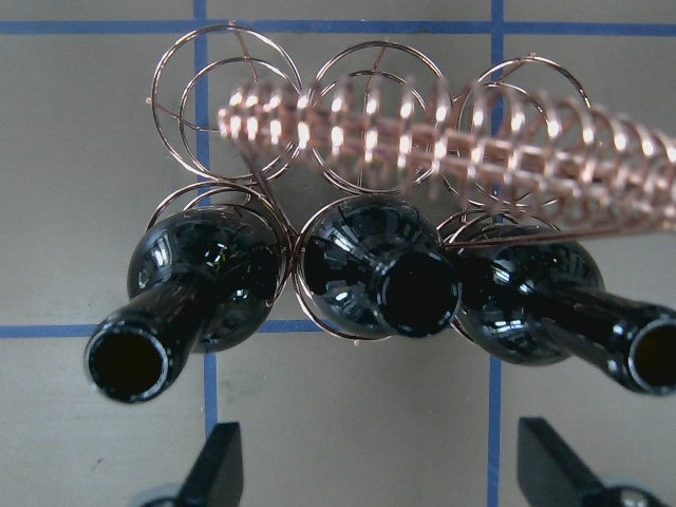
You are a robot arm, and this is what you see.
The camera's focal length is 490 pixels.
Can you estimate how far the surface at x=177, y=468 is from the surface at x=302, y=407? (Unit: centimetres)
Straight line: 11.6 cm.
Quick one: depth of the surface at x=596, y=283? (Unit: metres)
I'd estimate 0.234 m.
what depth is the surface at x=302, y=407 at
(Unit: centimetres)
Around 40.5 cm.
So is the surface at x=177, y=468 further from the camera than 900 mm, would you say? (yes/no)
No.
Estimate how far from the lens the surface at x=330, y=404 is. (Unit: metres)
It's roughly 0.406 m from the lens.
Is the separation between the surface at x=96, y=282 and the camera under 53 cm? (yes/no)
Yes.
